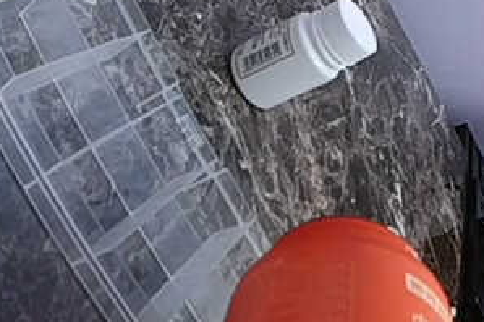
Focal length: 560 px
[INFO] width of the small white bottle near 301,54 (cm): 3.1
[INFO] the small white bottle near 301,54 span (cm): 6.5
[INFO] the small white bottle near 301,54 distance from viewpoint (cm): 23.1
